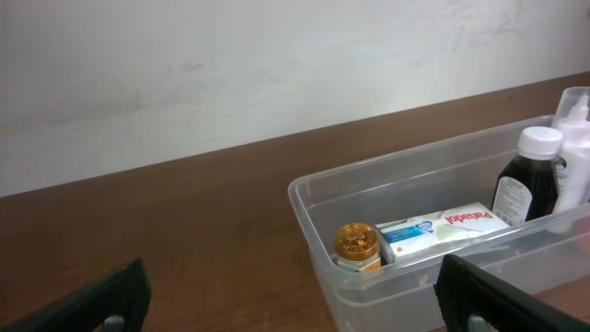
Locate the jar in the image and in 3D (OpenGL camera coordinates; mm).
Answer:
(356, 242), at (54, -69, -273)

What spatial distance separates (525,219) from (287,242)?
24.8 centimetres

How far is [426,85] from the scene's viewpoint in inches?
26.11

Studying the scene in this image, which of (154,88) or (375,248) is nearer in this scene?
(375,248)

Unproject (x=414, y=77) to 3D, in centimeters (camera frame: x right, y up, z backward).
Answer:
(25.5, 19.3, -64.9)

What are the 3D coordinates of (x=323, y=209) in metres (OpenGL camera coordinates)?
(0.026, -0.043, -0.303)

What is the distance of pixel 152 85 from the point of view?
1.791 feet

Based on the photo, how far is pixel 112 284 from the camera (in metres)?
0.077

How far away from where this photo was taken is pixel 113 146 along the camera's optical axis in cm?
57.8

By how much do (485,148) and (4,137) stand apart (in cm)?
76.3

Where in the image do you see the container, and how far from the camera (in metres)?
[405, 180], 0.318 metres

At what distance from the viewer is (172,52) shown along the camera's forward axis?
20.85 inches

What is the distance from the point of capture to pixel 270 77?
58.4cm

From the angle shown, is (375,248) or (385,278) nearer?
(385,278)

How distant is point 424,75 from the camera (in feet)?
2.134

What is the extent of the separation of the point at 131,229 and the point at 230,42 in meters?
0.355

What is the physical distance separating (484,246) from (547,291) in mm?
119

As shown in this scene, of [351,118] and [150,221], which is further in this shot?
[351,118]

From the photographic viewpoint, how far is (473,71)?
0.673m
